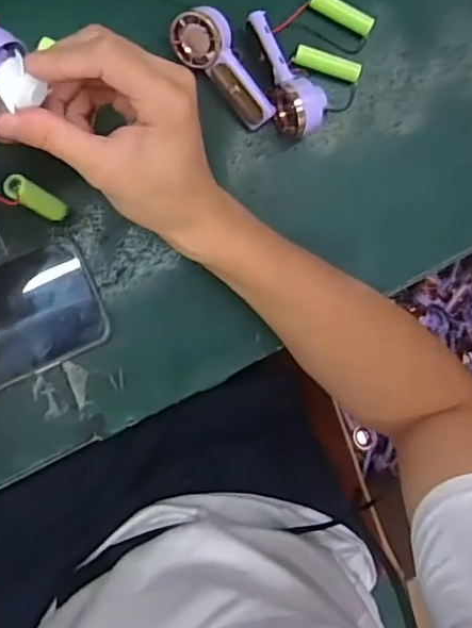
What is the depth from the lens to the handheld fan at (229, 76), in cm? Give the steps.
Opposite edges: (186, 10), (253, 132)
Real size across the view ≈ 9.9 cm
Size in the image = √((253 - 186)² + (132 - 10)²) = 139 px
Focal length ≈ 600 px
Distance = focal length × real size / size in the image = 600 × 9.9 / 139 = 42.7 cm
